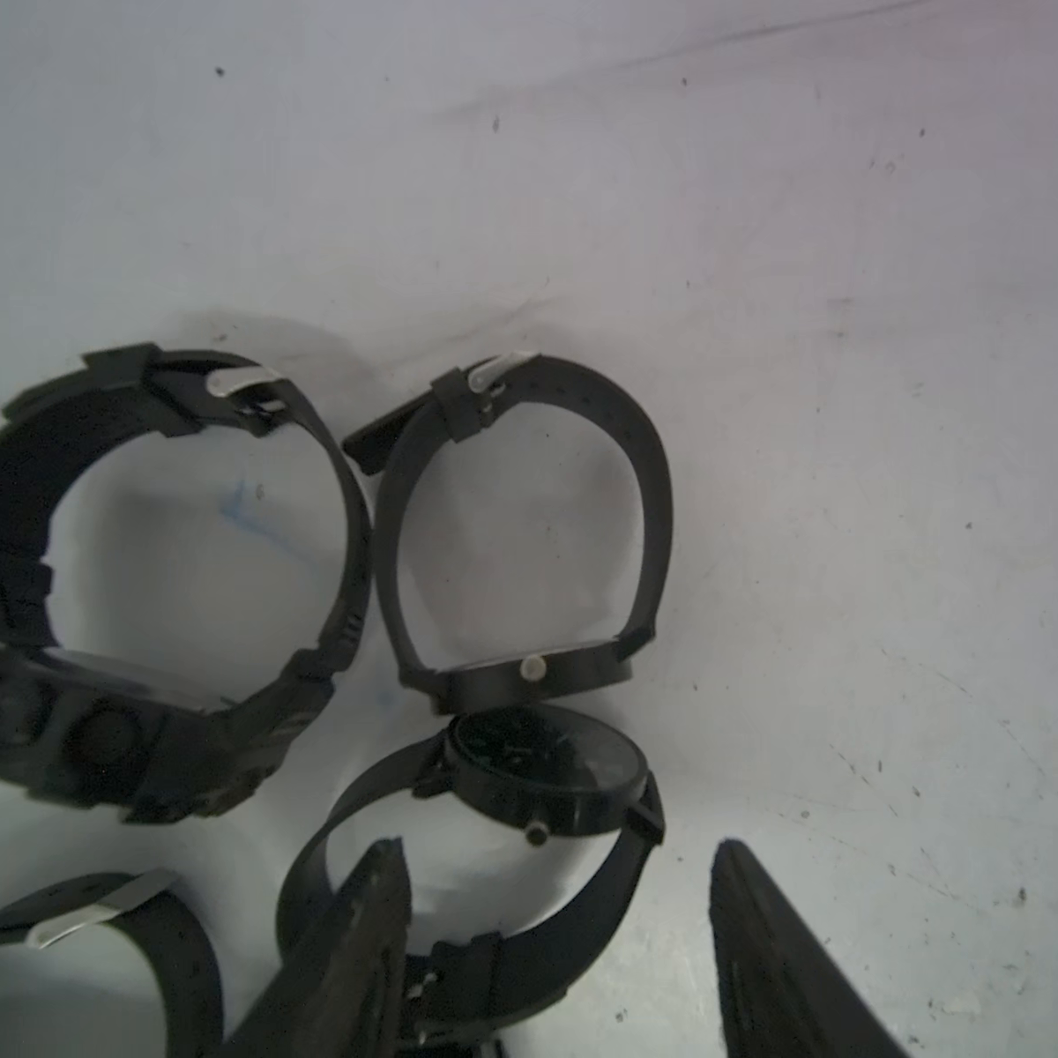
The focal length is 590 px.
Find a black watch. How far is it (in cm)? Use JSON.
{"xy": [14, 711], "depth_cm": 8.5}
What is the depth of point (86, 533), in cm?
13.2
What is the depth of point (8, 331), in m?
0.133
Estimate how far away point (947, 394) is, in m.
0.149
